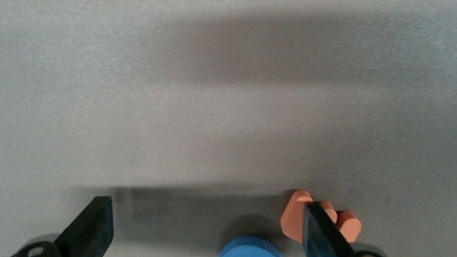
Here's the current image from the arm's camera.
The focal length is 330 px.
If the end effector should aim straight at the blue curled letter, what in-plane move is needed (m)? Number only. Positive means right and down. (0.022, 0.010)
